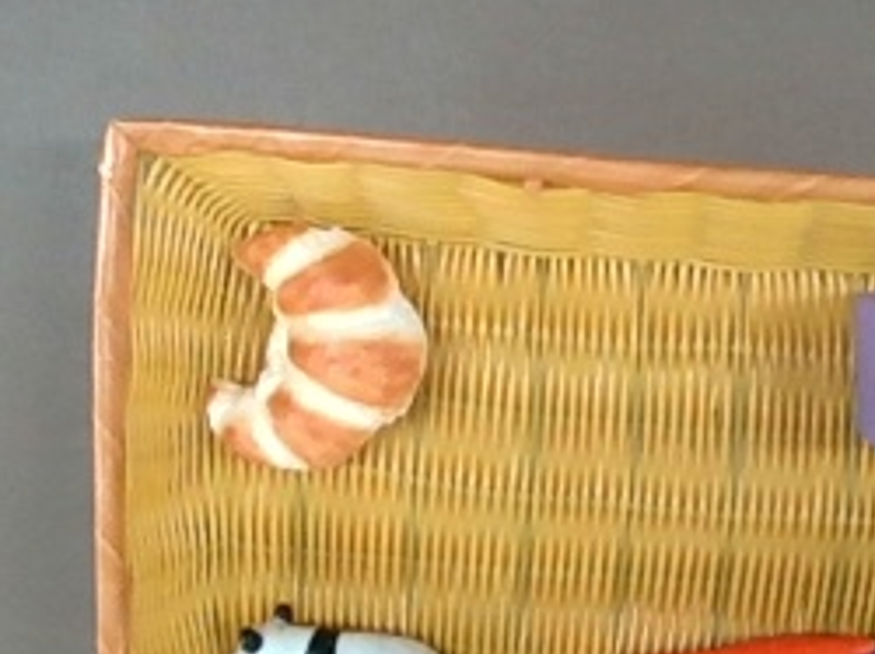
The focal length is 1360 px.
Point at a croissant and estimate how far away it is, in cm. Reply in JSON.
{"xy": [344, 368], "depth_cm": 52.3}
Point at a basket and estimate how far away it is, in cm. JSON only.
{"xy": [631, 470], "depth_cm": 58.0}
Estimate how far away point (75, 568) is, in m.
0.589
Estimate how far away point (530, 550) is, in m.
0.584
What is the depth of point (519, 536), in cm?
58.3
